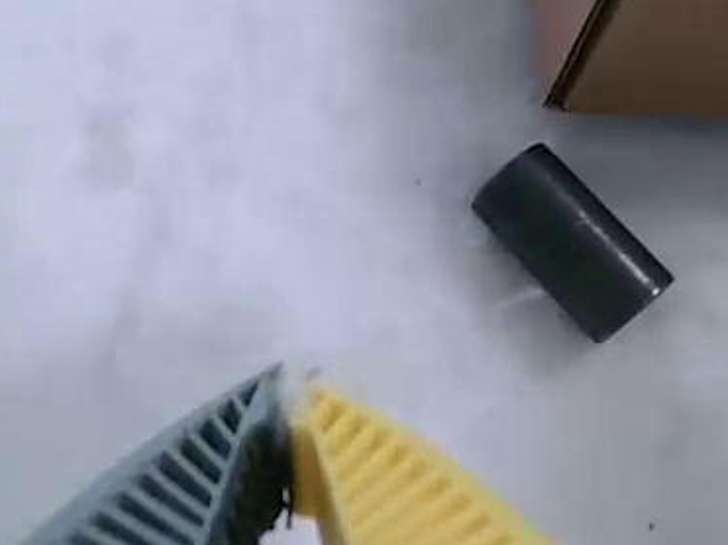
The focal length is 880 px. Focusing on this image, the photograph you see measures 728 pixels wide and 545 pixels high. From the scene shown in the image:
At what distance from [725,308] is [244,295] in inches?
3.65

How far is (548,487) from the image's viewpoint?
0.528 ft

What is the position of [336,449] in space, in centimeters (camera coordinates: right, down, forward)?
(-0.4, 2.3, 11.6)

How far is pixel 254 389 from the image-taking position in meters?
0.125

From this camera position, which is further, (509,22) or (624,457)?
(509,22)

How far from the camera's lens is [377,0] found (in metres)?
0.195

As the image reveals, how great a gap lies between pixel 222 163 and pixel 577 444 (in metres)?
0.088

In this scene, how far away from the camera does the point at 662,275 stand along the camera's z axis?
0.161 meters

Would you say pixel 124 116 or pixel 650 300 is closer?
pixel 650 300

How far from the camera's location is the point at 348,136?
18.4 centimetres

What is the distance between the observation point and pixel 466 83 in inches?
7.44

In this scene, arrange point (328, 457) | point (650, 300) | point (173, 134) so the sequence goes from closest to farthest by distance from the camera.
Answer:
point (328, 457)
point (650, 300)
point (173, 134)

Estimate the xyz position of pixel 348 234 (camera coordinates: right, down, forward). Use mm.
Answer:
(-3, -8, 176)

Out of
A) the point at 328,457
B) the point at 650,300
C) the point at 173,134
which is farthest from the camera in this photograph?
the point at 173,134

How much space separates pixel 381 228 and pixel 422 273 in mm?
12

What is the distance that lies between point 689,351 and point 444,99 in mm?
70

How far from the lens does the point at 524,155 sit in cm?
16.6

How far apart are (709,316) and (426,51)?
0.260 feet

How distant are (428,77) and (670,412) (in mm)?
83

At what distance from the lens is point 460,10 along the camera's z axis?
0.195 metres

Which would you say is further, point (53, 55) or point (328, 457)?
point (53, 55)

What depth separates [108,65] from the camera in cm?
18.7

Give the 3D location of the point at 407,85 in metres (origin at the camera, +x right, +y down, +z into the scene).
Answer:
(0.009, -0.040, 0.188)
